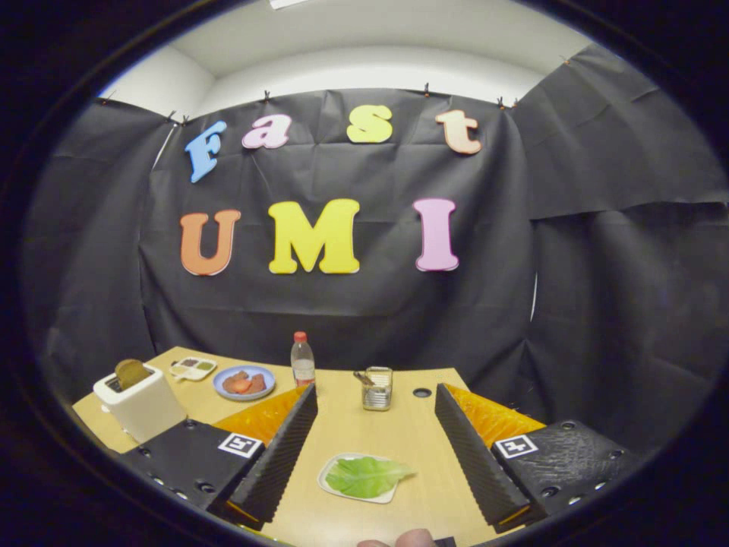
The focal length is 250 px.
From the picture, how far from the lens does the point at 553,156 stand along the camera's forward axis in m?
0.61

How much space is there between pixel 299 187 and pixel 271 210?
151mm

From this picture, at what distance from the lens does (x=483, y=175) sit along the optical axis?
0.81 meters

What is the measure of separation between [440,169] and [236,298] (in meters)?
1.01

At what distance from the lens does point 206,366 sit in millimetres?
674

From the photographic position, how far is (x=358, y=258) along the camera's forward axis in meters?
0.90

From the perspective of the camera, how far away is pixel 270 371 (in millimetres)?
683

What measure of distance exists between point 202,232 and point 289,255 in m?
0.45

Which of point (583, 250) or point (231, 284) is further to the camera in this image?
point (231, 284)

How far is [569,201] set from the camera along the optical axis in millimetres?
581

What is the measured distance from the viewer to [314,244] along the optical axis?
0.90 metres

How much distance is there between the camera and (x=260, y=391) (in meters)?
0.58

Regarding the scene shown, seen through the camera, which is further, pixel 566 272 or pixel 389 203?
pixel 389 203

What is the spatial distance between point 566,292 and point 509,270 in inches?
10.06

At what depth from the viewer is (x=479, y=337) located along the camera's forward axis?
2.874 ft

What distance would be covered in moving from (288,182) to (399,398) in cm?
95.5

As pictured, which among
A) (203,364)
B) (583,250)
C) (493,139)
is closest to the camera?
(583,250)

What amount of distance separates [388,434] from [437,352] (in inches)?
21.14

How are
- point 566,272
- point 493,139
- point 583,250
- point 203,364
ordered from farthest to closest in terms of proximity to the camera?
point 493,139 > point 203,364 > point 566,272 > point 583,250

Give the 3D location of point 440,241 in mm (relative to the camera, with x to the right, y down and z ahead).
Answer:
(281, -135, 869)

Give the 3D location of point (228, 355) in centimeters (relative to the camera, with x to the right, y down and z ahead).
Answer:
(-61.1, 40.8, 90.7)

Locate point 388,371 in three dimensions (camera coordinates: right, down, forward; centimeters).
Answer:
(6.1, 30.2, 61.1)

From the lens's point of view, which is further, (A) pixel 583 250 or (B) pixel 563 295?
(B) pixel 563 295
